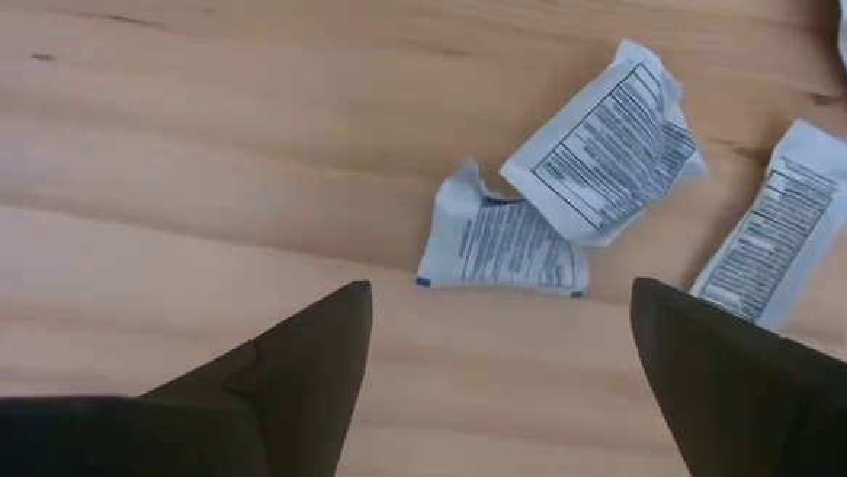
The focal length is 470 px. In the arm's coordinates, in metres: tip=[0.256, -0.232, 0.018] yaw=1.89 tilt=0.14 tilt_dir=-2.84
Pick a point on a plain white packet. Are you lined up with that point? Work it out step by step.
Plain white packet: pixel (821, 172)
Spot straight below the gripper: (501, 268)
Offset right in the image ≈ 0.092 m
Offset up in the image ≈ 0.026 m
Image right, in the arm's axes = (cos(yaw), sin(yaw)) = (cos(1.89), sin(1.89)) = (-0.314, 0.949)
Image up, in the arm's axes = (-sin(yaw), cos(yaw)) = (-0.949, -0.314)
Move = offset right · image right + offset up · image up = 0.092 · (-0.314, 0.949) + 0.026 · (-0.949, -0.314) = (-0.054, 0.079) m
Goal = tip + move = (0.256, -0.232) + (-0.054, 0.079) = (0.202, -0.153) m
Length of the move = √((-0.054)² + 0.079²) = 0.096 m
Lined up (within 0.02 m)? 0.096 ≥ 0.02, so no
